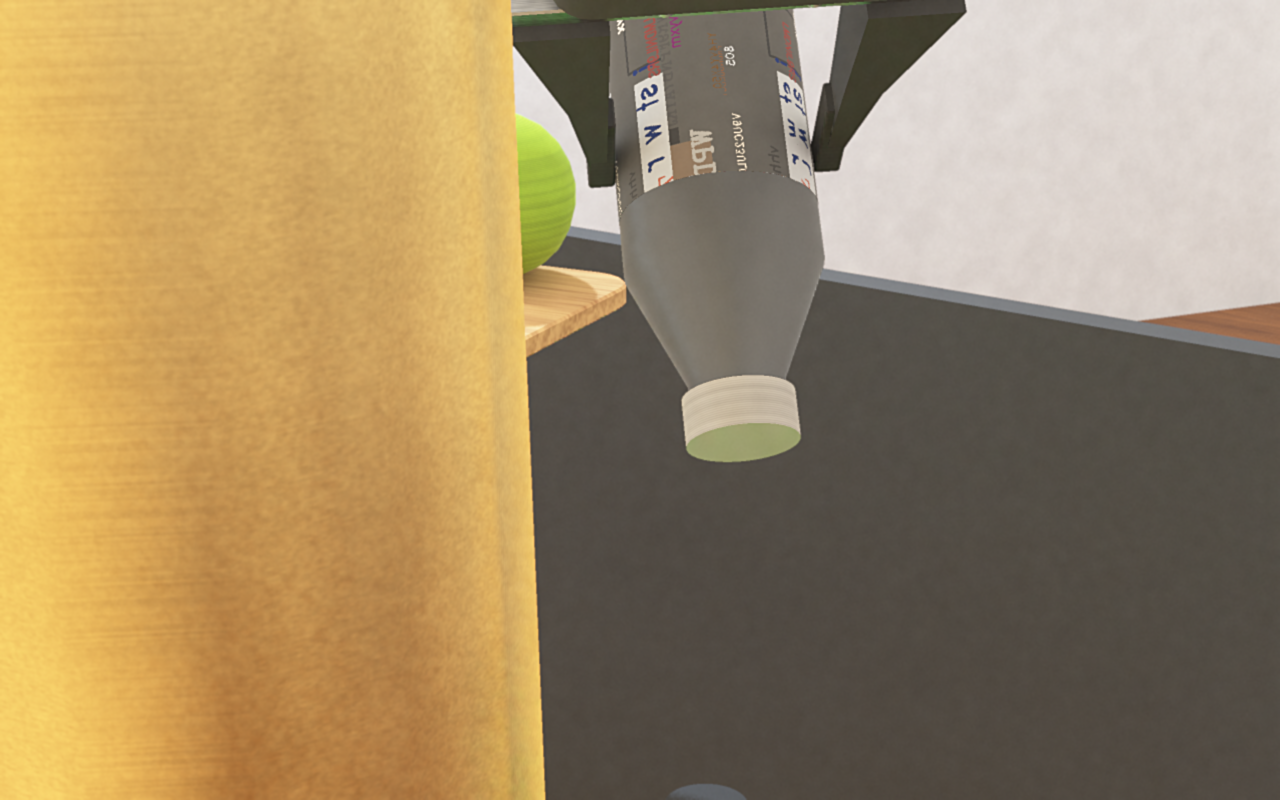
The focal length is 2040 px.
- For this image, is the bottle at (x=719, y=215) less than 10 in away from the camera? Answer yes or no.
- no
- Okay, the spot at pixel (x=429, y=489) versus the spot at pixel (x=759, y=321): which one's closer to the camera?
- the spot at pixel (x=429, y=489)
- Could you estimate how far the spot at pixel (x=740, y=775) is from the camera? Round it.
- 44 in
- How far does the camera sit from the spot at pixel (x=48, y=784)? Round it.
- 9 in
- What is the depth value of the spot at pixel (x=757, y=795)? Round it.
- 44 in
- How much distance separates the camera from the spot at pixel (x=727, y=635)? Round it.
- 43 in
- Straight-line distance, the spot at pixel (x=740, y=775) to the bottle at (x=719, y=215)? Round it.
- 26 in
